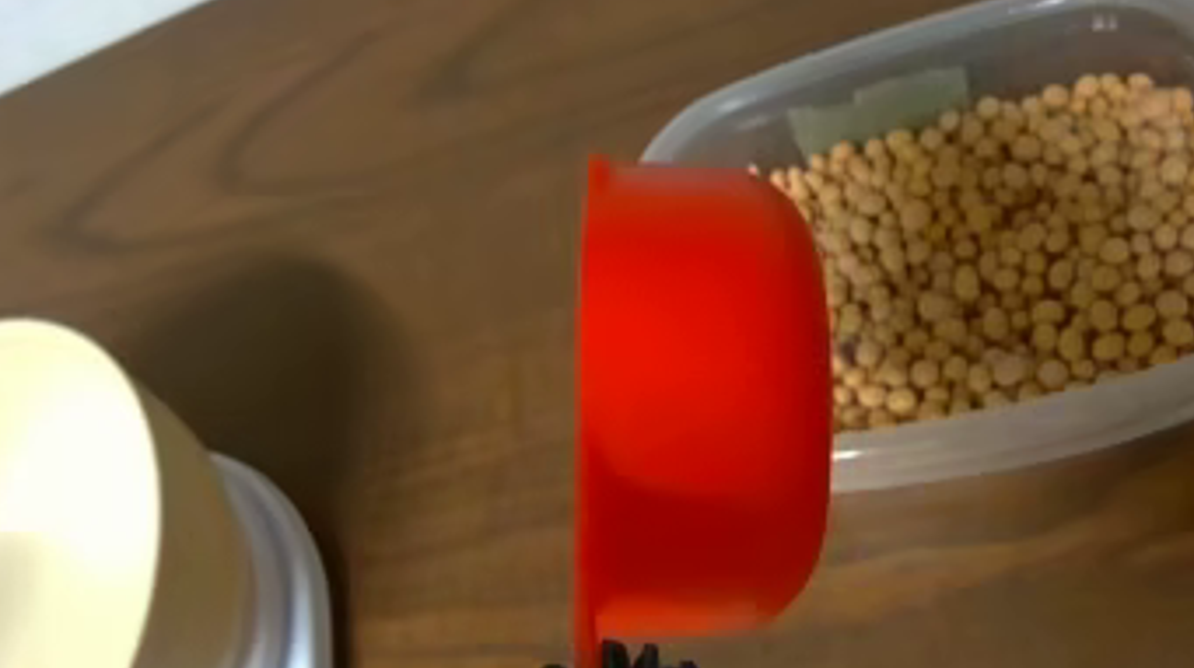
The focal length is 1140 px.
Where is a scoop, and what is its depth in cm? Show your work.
Pixel: (702, 505)
Edge pixels: (580, 431), (829, 435)
Apparent size = √((829 - 580)² + (435 - 431)²) = 249 px
Real size ≈ 2.3 cm
Depth = focal length · real size / apparent size = 1140 · 2.3 / 249 = 10.5 cm
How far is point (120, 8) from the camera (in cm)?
53.7
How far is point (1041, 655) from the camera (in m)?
0.30
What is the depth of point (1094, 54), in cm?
29.3
